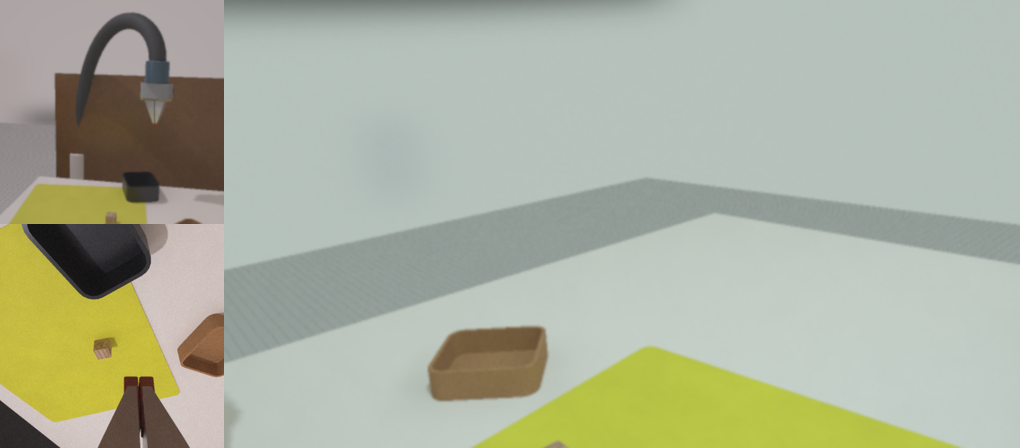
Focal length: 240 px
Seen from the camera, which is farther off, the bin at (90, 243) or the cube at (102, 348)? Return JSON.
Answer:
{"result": "cube"}
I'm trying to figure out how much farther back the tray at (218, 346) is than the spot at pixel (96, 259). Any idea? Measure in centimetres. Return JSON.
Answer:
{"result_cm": 12.6}
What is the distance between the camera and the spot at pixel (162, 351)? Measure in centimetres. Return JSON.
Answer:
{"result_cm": 48.6}
